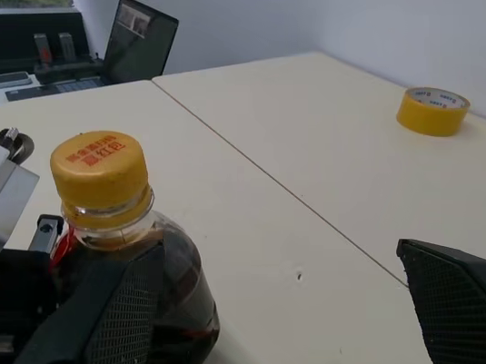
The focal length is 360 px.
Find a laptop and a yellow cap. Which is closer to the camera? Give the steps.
Laptop: pixel (143, 31), depth: about 85.9 cm
Yellow cap: pixel (99, 167), depth: about 11.1 cm
Comparison: 11.1 < 85.9
Closer to the camera: yellow cap
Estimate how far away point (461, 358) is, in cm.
7.4
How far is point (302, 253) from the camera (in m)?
0.30
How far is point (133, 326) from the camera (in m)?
0.08
